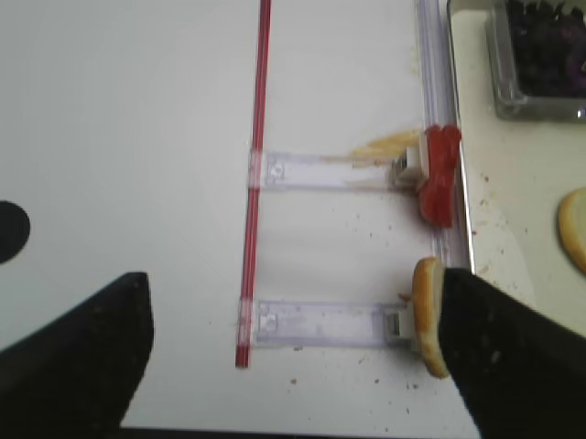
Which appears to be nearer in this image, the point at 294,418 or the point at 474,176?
the point at 294,418

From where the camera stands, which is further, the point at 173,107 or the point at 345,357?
the point at 173,107

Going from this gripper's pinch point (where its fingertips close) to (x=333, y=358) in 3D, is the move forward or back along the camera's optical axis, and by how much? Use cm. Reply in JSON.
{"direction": "forward", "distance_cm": 24.5}

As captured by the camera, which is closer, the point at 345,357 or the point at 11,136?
the point at 345,357

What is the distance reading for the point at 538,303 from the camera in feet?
1.243

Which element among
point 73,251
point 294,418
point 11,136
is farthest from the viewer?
point 11,136

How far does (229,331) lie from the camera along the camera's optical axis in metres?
0.370

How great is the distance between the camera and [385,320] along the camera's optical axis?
0.370 meters

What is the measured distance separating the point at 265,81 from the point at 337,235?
16.9 centimetres

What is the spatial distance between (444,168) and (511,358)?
28.8 cm

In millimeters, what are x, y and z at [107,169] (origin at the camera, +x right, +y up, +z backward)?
(-171, 26, -412)

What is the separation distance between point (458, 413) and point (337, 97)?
11.58 inches

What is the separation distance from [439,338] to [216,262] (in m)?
0.287

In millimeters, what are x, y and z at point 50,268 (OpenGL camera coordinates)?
(-207, -60, -384)

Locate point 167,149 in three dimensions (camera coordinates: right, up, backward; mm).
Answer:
(-119, 45, -419)

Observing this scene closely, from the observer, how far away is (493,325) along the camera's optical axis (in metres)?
0.092

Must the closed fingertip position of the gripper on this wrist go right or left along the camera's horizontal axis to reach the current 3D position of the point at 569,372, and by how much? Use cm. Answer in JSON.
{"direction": "right", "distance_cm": 4.1}

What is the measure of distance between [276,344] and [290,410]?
0.165ft

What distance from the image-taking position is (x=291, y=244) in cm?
39.3

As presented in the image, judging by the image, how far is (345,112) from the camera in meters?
0.434

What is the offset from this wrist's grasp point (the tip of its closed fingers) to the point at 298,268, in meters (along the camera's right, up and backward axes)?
(0.003, -0.033, -0.265)

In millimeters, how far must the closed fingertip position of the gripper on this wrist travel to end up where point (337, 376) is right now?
269

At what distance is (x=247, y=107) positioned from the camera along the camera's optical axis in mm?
434

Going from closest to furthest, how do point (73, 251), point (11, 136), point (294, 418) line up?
point (294, 418) → point (73, 251) → point (11, 136)

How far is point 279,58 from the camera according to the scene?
1.482 feet

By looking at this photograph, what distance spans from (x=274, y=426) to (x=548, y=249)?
0.275 meters

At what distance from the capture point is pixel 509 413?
87 mm
